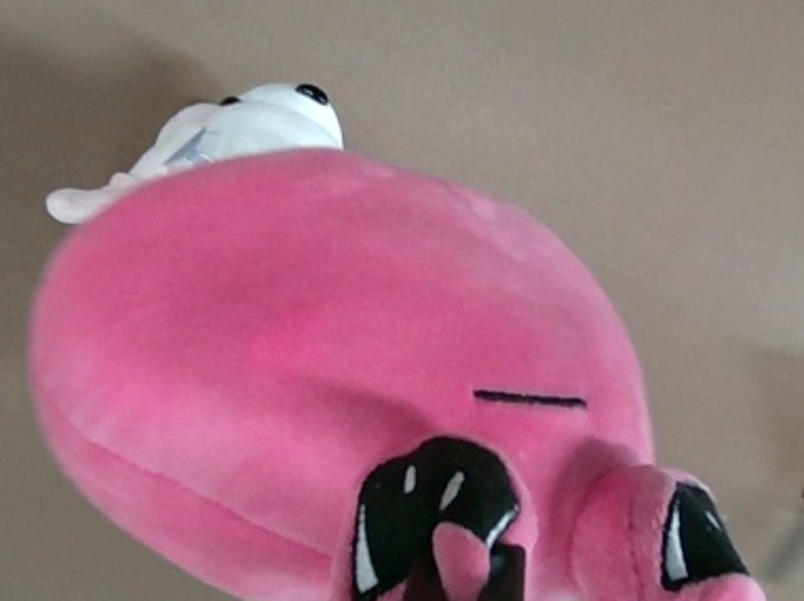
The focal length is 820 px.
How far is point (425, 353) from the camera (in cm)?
19.8
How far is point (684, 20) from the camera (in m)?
0.628
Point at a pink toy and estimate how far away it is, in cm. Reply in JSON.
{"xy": [323, 365], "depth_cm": 19.5}
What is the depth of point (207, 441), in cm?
19.0
